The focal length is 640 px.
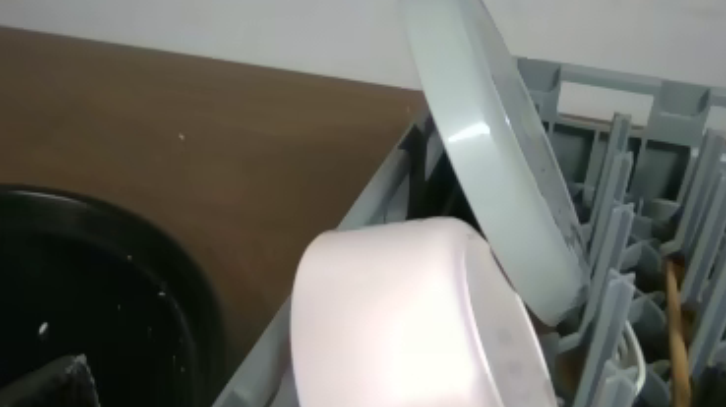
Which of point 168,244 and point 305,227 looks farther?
point 305,227

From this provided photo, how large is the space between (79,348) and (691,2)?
20.70 inches

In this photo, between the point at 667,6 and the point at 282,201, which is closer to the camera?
the point at 282,201

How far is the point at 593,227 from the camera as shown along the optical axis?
0.40 meters

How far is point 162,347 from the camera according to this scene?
0.34 m

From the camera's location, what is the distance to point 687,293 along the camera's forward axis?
35.5cm

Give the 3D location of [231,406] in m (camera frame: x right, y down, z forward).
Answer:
(-0.037, 0.058, 0.188)

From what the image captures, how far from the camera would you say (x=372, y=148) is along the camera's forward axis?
533mm

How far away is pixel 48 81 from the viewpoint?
637mm

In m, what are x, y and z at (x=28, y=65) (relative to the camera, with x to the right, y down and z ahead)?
(-0.346, -0.144, 0.669)

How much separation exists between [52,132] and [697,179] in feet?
1.64

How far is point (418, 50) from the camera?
0.25m

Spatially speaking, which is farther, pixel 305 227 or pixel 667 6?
pixel 667 6

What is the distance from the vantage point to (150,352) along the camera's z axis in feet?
1.09

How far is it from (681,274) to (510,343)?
21.5 centimetres

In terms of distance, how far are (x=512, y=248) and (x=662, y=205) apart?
0.789 feet

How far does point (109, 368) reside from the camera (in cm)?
32.5

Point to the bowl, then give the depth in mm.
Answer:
[422,380], 177 mm
